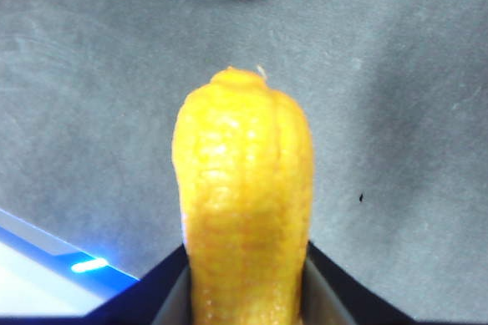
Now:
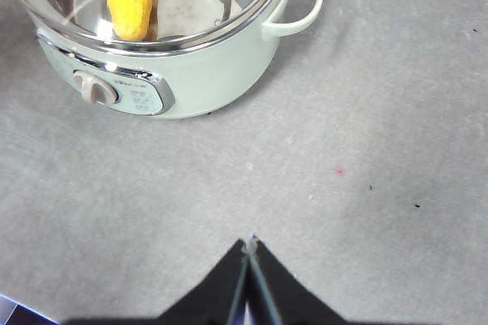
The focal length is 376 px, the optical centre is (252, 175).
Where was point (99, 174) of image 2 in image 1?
[149, 89]
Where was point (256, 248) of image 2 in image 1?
on the gripper
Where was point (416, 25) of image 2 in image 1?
out of view
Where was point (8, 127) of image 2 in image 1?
[36, 33]
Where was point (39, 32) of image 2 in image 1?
out of view
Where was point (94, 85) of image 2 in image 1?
out of view
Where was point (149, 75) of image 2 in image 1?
out of view
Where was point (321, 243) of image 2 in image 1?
[470, 178]
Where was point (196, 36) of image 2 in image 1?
out of view
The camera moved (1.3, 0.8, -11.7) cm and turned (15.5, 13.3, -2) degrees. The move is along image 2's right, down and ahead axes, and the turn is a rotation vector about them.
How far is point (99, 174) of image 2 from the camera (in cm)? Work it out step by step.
Same point in image 1: (149, 89)
Lens distortion: small
Without the rotation = (149, 89) rotated by (-15.5, -13.3, 2) degrees = (52, 184)
Disparity in x = 52 - 99 = -47 px
Pixels from centre = 52 - 252 = -200 px
Depth = (focal length * move right - pixels from centre * move ahead) / disparity = (376 * 1.3 - (-200) * (-11.7)) / (-47) = (488.8 - 2340) / (-47) = -1851.2 / (-47) = 39.4 cm
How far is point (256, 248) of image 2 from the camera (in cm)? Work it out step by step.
Same point in image 1: it moves with the camera, so can't triangulate
Estimated depth: about 11.8 cm
